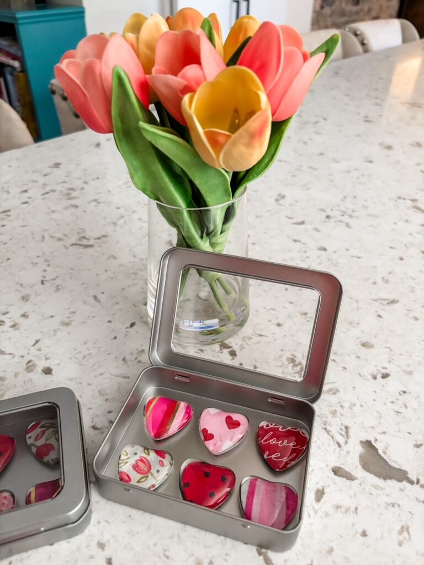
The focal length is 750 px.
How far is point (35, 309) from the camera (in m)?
0.507
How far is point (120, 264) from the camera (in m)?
0.551
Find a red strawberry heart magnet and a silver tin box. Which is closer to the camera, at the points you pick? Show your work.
Red strawberry heart magnet: at (206, 484), depth ≈ 39.1 cm
Silver tin box: at (224, 398), depth ≈ 43.6 cm
Comparison: 39.1 < 43.6
Closer: red strawberry heart magnet
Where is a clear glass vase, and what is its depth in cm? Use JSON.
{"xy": [200, 287], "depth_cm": 45.9}
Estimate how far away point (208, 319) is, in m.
0.471
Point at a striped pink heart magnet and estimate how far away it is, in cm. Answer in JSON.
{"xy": [268, 501], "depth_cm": 38.2}
